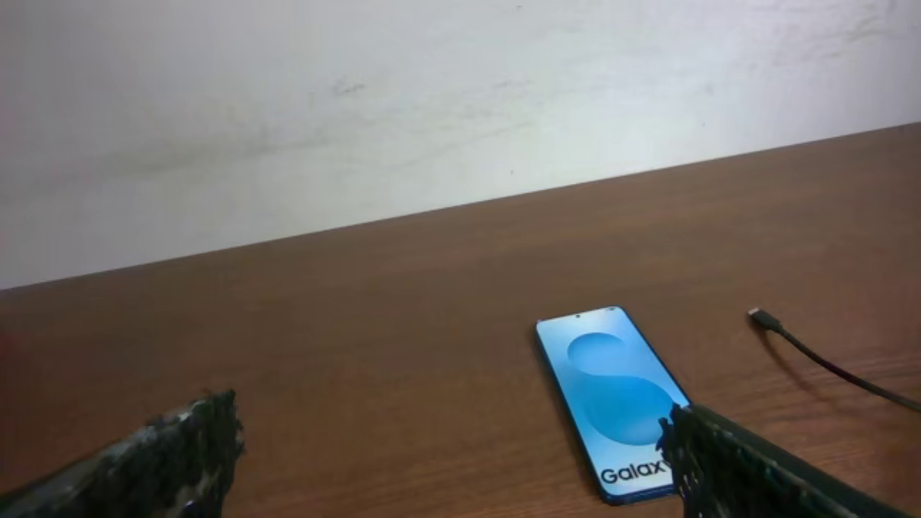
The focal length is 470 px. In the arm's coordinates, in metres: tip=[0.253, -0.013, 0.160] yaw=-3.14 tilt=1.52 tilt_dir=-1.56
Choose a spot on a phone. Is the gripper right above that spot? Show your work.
Phone: pixel (622, 390)
Going straight down, the gripper lands: below the picture
Error right in the picture ≈ 0.081 m
Error up in the picture ≈ 0.163 m
Picture right, in the arm's axes = (cos(yaw), sin(yaw)) = (cos(-3.14), sin(-3.14)) = (-1.000, -0.002)
Picture up, in the arm's axes = (-sin(yaw), cos(yaw)) = (0.002, -1.000)
Move = error right × picture right + error up × picture up = 0.081 × (-1.000, -0.002) + 0.163 × (0.002, -1.000) = (-0.081, -0.163) m
New position = tip + move = (0.253, -0.013) + (-0.081, -0.163) = (0.172, -0.176) m
Length of the move = √((-0.081)² + (-0.163)²) = 0.182 m
Lined up (within 0.02 m)? 0.182 ≥ 0.02, so no
